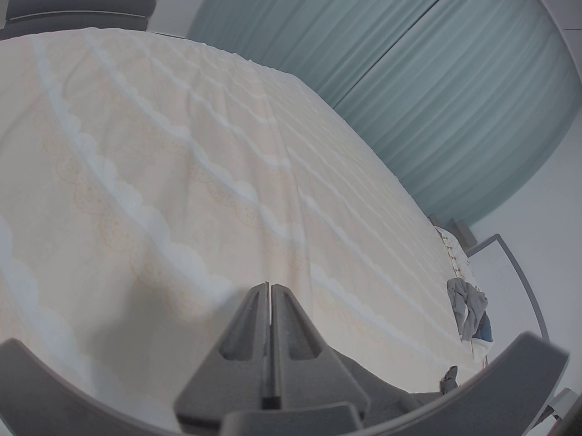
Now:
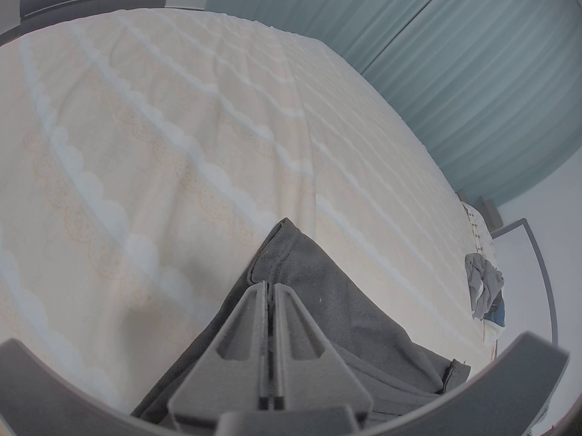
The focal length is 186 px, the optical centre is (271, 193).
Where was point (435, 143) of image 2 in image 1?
[405, 172]
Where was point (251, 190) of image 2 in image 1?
[233, 277]
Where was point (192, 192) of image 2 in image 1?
[156, 291]
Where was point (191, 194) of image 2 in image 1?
[154, 294]
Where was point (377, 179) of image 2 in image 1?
[365, 227]
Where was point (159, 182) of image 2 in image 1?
[109, 279]
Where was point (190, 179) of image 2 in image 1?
[151, 272]
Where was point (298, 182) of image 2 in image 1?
[288, 254]
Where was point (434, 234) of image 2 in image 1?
[419, 271]
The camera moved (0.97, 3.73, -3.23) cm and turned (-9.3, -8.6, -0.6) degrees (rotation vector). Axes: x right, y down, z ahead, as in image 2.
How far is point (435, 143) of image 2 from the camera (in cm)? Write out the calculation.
Match in image 1: (405, 172)
Lens distortion: too large to triangulate
Depth ≈ 111.1 cm
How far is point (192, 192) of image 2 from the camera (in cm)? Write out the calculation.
Match in image 1: (156, 291)
Lens distortion: too large to triangulate
Depth ≈ 12.8 cm
